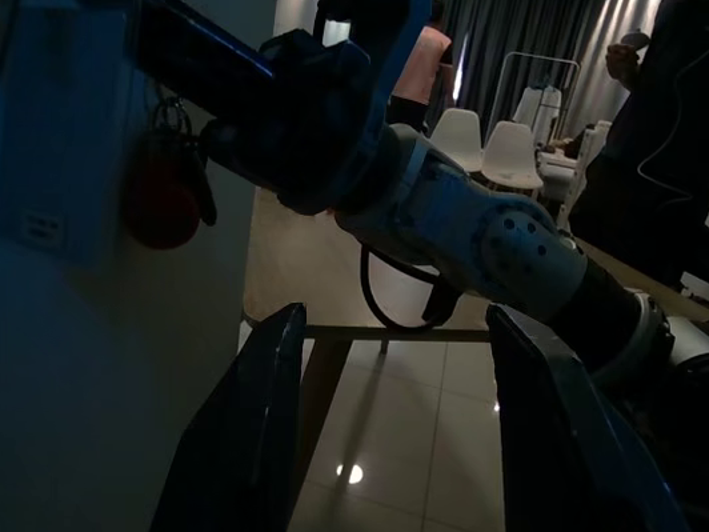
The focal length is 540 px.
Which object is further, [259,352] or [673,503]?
[259,352]

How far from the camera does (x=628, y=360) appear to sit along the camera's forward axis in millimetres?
264

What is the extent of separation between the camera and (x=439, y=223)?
25.0cm

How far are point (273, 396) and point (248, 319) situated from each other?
19.07 inches

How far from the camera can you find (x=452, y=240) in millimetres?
253

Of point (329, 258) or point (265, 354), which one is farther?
point (329, 258)

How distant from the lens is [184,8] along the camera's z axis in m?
0.196

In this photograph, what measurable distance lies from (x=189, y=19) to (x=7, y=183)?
3.90 inches

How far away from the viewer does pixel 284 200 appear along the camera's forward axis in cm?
24.9

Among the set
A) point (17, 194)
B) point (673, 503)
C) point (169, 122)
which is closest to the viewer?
point (673, 503)

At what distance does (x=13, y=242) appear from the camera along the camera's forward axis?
0.732 ft

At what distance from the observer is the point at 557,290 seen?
25.5 cm

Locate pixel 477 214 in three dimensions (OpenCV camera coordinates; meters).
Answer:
(0.059, -0.025, 0.253)

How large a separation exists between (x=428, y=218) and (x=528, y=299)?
63 mm

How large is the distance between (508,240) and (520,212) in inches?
0.65

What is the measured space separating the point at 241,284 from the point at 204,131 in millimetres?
303

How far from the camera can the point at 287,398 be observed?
0.295ft

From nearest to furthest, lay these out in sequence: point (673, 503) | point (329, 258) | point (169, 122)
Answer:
point (673, 503) → point (169, 122) → point (329, 258)

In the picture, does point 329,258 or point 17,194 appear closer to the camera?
point 17,194

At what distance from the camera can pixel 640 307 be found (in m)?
0.269

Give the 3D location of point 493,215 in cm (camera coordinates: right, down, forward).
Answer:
(6.6, -2.4, 25.2)

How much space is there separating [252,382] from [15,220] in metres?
0.187

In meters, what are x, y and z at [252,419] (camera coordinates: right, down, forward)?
(-0.014, 0.022, 0.075)
